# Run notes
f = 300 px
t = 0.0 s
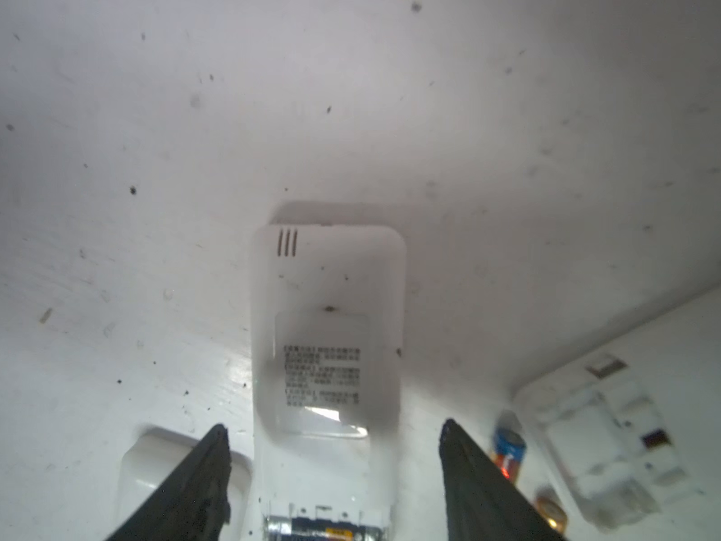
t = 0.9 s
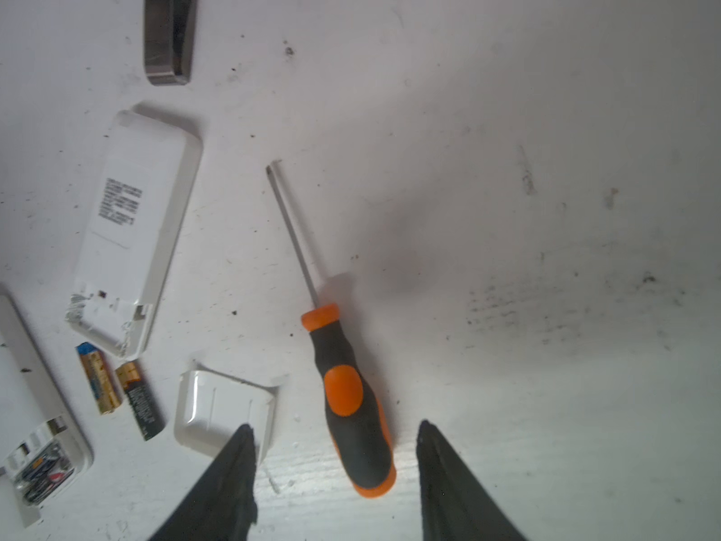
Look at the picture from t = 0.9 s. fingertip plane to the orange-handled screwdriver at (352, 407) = 2.9 centimetres
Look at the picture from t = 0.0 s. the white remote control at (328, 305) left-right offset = 0.2 centimetres left
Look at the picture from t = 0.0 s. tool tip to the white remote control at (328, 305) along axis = 2.3 centimetres
